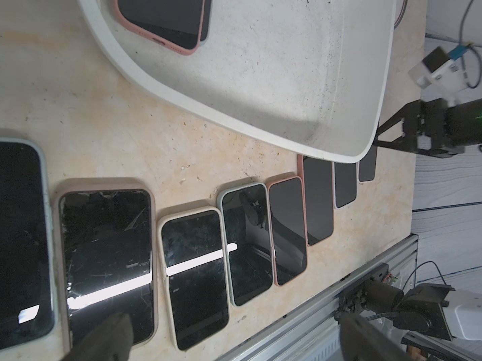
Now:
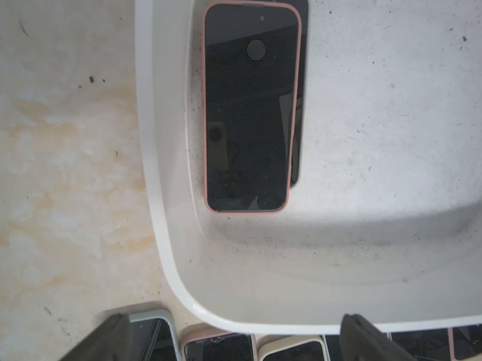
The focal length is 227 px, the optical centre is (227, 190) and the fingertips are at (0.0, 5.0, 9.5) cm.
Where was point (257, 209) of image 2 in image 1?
[171, 44]
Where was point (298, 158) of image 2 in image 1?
[208, 20]
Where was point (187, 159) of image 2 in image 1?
out of view
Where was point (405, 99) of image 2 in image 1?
[278, 21]
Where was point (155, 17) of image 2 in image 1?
out of view
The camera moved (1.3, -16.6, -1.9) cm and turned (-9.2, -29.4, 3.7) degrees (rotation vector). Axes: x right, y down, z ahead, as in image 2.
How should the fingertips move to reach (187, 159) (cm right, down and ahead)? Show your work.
Match in image 1: out of view, so can't triangulate
Depth ≈ 19.1 cm
Right of the camera = (x - centre x) · depth / focal length = (187 - 227) · 19.1 / 227 = -3.4 cm
Down from the camera = (y - centre y) · depth / focal length = (159 - 190) · 19.1 / 227 = -2.6 cm
Offset = (right, down, depth) - fingertips = (-3.4, -2.6, 19.1) - (0.0, 5.0, 9.5) = (-3.4, -7.6, 9.6) cm
If I closed now, would that point be between the fingertips? no
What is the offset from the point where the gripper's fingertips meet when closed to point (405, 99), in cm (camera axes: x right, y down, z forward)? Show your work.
Match in image 1: (278, 21)
Lens distortion: small
Corrected for the turn = (278, 21) rotated by (9.2, 29.4, -3.7) degrees = (439, -129)
Parallax in y = -129 - 99 = -228 px
Pixels from centre = -129 - 190 = -319 px
Depth = (focal length · move down - pixels from centre · move ahead) / parallax = (227 · (-16.6) - (-319) · (-1.9)) / (-228) = (-3768.2 - 606.1) / (-228) = -4374.3 / (-228) = 19.2 cm
Right of the camera ≈ 15.1 cm
Down from the camera ≈ -7.3 cm
Offset = (right, down, depth) - fingertips = (15.1, -7.3, 19.2) - (0.0, 5.0, 9.5) = (15.1, -12.3, 9.7) cm
If I closed now, would that point be between the fingertips? no
